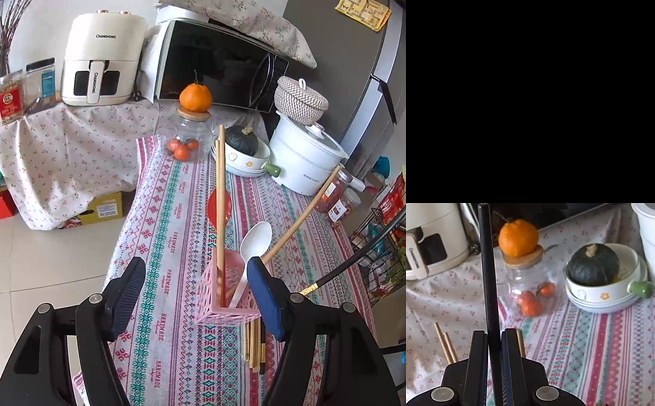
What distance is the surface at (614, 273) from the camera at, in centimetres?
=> 52.5
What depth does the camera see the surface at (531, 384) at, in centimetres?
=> 9.4
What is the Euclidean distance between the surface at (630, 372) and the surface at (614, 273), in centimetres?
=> 19.3
